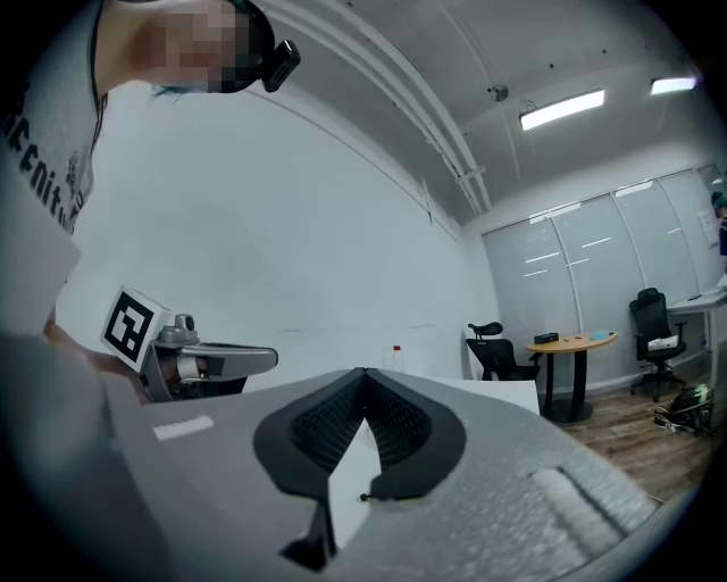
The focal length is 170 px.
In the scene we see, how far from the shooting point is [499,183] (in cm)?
198.8

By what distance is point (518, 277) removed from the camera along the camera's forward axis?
1.78 metres

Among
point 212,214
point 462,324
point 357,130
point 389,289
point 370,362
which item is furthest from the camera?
point 462,324

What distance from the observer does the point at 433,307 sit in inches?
45.85

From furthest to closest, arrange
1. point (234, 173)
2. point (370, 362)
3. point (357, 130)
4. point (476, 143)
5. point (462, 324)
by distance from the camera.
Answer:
point (476, 143) → point (462, 324) → point (357, 130) → point (370, 362) → point (234, 173)

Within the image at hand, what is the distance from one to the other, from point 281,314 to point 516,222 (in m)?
2.87

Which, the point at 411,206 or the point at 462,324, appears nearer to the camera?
the point at 411,206

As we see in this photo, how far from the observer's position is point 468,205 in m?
2.35

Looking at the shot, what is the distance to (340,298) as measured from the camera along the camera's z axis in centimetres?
64.8

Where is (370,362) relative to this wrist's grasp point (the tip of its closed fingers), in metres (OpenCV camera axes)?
(0.034, 0.256, 0.575)

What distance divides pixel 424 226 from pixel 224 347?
150.1 cm

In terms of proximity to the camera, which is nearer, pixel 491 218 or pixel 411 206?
pixel 411 206

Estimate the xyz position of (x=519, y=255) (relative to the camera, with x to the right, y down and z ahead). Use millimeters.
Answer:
(2049, -431, 1790)

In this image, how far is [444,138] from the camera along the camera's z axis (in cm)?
120.3

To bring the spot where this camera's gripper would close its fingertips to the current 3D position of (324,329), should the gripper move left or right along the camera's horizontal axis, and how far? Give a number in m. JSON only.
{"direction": "left", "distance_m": 0.131}

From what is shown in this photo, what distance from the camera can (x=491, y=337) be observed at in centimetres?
179.2

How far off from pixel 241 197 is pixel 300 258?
0.29 m

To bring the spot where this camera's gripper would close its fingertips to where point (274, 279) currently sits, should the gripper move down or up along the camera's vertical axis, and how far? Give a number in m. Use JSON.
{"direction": "up", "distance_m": 0.080}

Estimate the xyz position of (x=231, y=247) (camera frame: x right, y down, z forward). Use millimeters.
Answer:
(-384, -117, 416)

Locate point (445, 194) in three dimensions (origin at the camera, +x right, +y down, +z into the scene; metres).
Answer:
(1.223, -1.395, 2.255)

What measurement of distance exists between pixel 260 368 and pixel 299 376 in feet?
1.24

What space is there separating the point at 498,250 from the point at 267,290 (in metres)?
2.69

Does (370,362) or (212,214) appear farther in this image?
(370,362)

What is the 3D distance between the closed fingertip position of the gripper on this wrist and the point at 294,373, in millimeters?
464

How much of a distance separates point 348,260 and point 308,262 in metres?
0.18

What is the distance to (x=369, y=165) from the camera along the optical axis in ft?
3.29

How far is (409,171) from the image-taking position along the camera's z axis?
1552 mm
